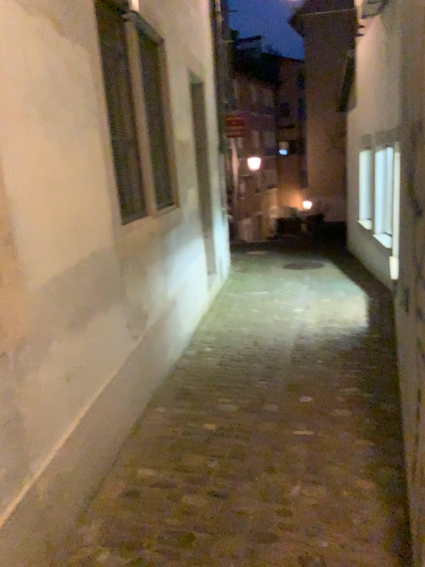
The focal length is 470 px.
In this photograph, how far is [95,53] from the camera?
2420mm

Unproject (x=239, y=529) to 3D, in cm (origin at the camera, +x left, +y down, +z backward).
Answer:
(-10, 92, -173)

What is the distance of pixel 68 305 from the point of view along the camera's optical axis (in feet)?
6.21

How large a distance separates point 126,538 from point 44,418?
53 cm

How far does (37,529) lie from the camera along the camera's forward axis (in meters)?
1.54

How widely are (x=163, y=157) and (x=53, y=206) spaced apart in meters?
2.30

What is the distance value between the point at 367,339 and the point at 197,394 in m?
1.54

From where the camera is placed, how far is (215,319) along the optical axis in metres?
4.61

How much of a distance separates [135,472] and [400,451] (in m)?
1.20

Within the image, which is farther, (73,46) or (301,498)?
(73,46)

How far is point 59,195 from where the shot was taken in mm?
1859

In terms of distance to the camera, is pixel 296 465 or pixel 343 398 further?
pixel 343 398

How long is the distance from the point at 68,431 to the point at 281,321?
9.50 feet

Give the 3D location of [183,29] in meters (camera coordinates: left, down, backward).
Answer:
(0.28, -2.47, -4.70)

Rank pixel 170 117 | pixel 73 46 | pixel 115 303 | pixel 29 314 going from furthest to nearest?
pixel 170 117 > pixel 115 303 > pixel 73 46 > pixel 29 314

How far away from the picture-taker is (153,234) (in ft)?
10.9

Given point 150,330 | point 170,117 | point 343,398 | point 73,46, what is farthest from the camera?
point 170,117

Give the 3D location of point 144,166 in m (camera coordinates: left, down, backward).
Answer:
(0.46, -0.76, -3.22)

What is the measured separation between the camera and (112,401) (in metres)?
2.31

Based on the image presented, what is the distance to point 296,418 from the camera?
2.54 m

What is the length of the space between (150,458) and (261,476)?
20.9 inches

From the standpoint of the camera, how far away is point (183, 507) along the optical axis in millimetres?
1860

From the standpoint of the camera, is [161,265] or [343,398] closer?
[343,398]
